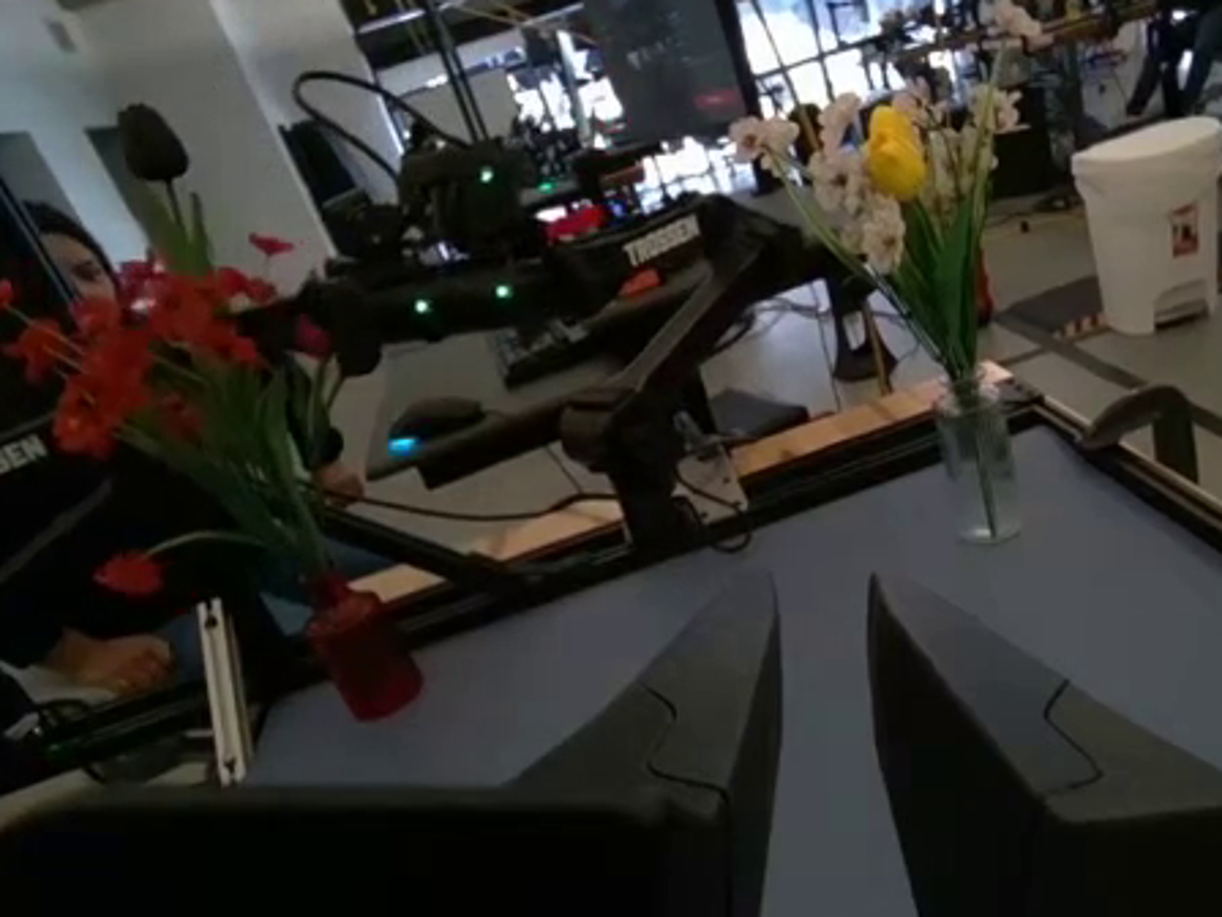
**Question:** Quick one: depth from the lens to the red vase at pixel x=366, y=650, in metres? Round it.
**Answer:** 0.69 m

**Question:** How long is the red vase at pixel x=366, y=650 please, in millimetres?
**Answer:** 122 mm

